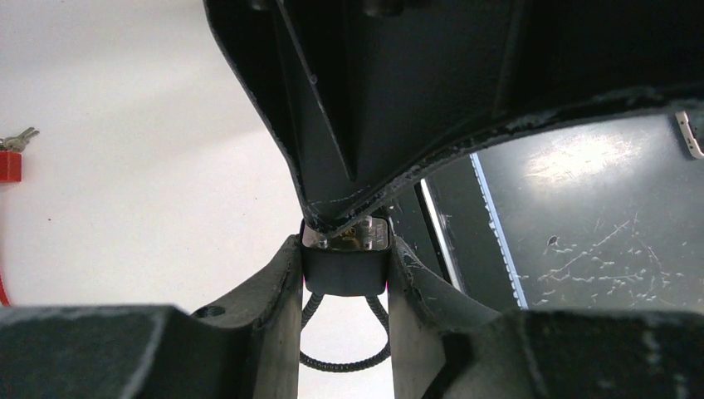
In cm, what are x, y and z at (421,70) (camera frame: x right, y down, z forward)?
(1.2, -2.4, 6.7)

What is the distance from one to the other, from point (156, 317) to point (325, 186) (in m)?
0.075

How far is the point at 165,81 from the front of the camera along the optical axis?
0.407m

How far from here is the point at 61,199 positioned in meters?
0.386

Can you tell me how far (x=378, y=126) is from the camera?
8.3 cm

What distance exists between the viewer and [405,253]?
12.2 cm

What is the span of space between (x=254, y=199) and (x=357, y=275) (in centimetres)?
30.1

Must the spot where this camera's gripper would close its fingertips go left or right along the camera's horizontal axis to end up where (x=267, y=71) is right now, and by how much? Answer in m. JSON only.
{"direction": "left", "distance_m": 0.019}

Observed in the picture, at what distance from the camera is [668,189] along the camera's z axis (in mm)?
459

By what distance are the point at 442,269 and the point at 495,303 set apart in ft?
0.241

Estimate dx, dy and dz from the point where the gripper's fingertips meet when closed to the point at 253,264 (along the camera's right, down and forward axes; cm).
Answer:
(-11.2, 5.5, 25.3)

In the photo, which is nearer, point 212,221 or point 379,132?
point 379,132

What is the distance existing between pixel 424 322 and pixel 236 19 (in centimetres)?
7.6

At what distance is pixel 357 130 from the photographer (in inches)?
3.49

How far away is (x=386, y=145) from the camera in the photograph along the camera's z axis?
0.276 feet

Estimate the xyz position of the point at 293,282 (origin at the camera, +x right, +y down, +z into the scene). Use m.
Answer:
(-0.017, 0.023, 0.101)

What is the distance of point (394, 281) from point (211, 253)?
0.335 metres

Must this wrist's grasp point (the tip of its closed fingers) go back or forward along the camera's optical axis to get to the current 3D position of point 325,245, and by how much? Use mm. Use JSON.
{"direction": "back", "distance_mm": 22}

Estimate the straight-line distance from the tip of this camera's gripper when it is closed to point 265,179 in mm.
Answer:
283

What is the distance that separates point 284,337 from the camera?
0.280 ft

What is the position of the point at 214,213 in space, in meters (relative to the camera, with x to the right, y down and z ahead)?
(-0.158, 0.015, 0.402)

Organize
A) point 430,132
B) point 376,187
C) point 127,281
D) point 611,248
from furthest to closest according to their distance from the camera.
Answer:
point 611,248 → point 127,281 → point 376,187 → point 430,132

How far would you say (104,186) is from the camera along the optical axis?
392mm

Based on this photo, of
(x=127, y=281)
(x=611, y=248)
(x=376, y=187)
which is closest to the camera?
(x=376, y=187)

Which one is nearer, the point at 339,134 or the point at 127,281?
the point at 339,134

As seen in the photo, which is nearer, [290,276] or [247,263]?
[290,276]

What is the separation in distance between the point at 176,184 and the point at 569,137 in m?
0.480
